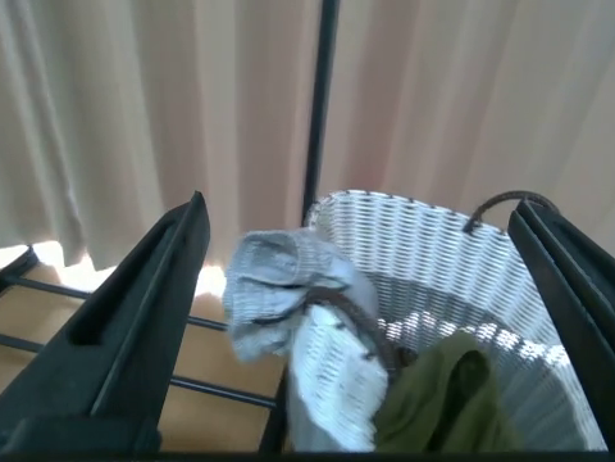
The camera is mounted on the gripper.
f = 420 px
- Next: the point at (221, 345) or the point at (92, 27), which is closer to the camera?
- The point at (92, 27)
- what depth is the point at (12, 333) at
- 861 millimetres
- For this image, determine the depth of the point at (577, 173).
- 830 millimetres
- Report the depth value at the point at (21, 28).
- 746 millimetres
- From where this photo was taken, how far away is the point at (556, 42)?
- 679 millimetres
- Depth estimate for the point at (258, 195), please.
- 921 millimetres
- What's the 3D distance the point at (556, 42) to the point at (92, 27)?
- 789 millimetres
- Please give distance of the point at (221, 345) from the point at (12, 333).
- 416 millimetres
